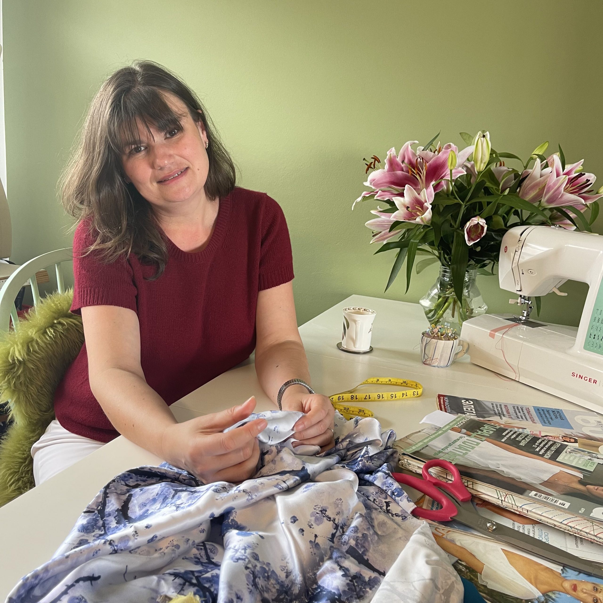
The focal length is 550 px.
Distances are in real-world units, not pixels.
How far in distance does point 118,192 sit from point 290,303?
1.56 ft

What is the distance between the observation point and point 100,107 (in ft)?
3.83

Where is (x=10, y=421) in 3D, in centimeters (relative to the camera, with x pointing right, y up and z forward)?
(-109, -45, 206)

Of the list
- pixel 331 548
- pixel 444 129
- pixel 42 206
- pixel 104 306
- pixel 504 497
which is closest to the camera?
pixel 331 548

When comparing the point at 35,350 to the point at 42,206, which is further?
the point at 42,206

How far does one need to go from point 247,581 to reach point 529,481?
0.44 meters

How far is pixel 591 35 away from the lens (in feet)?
4.77

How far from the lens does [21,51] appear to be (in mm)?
2297

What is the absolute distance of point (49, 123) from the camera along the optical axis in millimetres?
2307

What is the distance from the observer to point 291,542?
1.97ft

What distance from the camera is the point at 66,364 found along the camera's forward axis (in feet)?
4.33

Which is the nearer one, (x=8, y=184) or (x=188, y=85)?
(x=188, y=85)

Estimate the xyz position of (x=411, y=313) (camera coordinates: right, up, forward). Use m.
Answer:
(0.35, -0.04, 1.72)

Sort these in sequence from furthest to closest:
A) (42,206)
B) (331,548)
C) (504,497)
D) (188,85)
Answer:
(42,206), (188,85), (504,497), (331,548)

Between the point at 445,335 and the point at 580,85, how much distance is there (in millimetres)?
809

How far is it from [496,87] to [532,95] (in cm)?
10

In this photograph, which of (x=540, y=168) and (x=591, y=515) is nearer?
(x=591, y=515)

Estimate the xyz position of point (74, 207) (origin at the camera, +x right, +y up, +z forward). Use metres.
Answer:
(-0.52, 0.21, 1.26)

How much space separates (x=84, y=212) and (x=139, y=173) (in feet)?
0.57

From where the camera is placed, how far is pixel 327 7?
1.74m

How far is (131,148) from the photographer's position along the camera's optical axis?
46.0 inches

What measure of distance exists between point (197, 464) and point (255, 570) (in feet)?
0.79

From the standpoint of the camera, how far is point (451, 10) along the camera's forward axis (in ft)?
5.18
